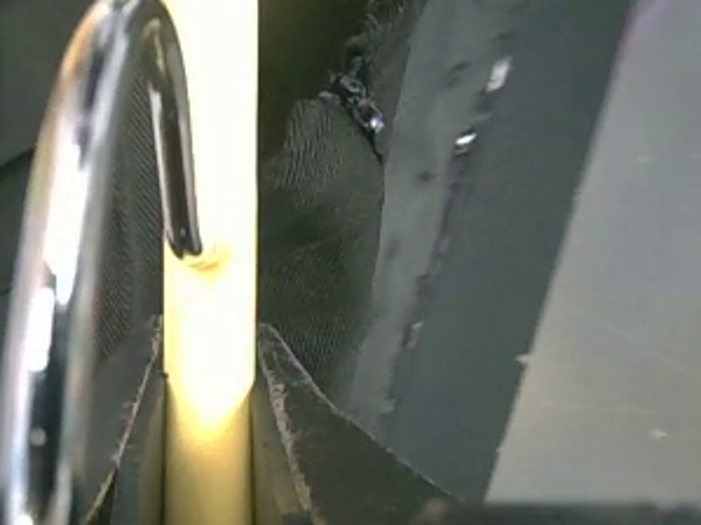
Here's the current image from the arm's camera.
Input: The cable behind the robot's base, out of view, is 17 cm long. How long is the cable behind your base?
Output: 17 cm
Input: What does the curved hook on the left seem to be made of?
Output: It seems to be made of shiny, polished metal.
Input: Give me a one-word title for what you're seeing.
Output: Hook
Input: Depth order question: does the yellow bar at (212, 10) come after the point at (624, 294) going away from the camera? Write 1 for yes and 0 for no.
Output: 0
Input: Please give distance of the yellow bar at (212, 10) from the point at (451, 437). Give it in m.
Output: 0.332 m
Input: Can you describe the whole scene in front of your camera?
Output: A bright, pale yellow strip runs down the left part of the view, with a shiny curved hook in front of it and dark, pointed shapes on either side near the bottom. Behind them is dark, finely ribbed material, and to the right are slanting grey bands with a lighter grey surface at the far right.
Input: How far is it from the point at (552, 48) over to the point at (678, 78), in m?
Output: 0.066 m
